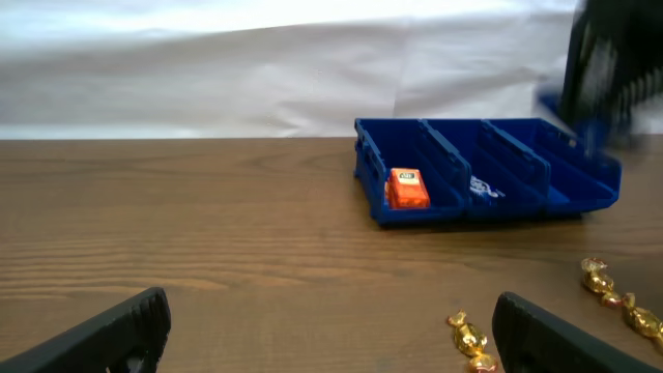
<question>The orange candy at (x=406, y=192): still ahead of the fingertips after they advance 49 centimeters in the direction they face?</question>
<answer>no</answer>
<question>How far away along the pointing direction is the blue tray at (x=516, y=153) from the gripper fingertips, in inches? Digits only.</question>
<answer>13.5</answer>
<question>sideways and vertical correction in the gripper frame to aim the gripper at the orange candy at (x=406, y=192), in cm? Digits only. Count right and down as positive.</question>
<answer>[7.7, 10.5]</answer>
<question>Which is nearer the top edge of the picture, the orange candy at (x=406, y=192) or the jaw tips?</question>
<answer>the orange candy at (x=406, y=192)</answer>
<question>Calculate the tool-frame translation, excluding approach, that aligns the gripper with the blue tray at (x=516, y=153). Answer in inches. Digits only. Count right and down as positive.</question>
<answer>[8.8, 3.1]</answer>
